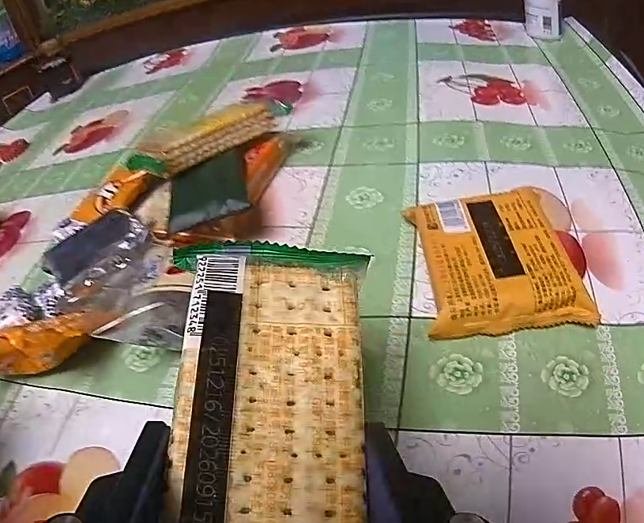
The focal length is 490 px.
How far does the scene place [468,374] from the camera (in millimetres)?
198

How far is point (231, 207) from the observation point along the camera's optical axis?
261mm

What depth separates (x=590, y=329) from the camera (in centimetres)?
20.3

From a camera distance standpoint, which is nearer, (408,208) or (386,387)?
(386,387)

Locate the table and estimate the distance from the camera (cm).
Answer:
(605, 397), 17.7 cm

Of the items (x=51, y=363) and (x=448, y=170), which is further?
(x=448, y=170)

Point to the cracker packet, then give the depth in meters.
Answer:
[273, 429], 0.103 meters

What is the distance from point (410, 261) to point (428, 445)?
104 millimetres

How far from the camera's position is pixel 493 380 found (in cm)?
19.4

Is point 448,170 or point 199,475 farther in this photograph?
point 448,170

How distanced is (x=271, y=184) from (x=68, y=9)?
143.1 centimetres

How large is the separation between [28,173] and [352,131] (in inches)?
13.45

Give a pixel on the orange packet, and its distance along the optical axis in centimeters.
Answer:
[502, 263], 21.7 centimeters

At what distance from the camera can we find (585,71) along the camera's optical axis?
414 millimetres

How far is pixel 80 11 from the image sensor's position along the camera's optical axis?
4.113 ft

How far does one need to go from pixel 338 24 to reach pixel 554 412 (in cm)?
57.0

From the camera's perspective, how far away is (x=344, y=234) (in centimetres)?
27.9

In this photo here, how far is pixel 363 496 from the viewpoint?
0.309 feet

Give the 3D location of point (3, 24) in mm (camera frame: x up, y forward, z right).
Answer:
(833, 1227, -1018)

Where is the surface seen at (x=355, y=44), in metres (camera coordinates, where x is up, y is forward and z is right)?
(0.253, 0.529, 0.044)
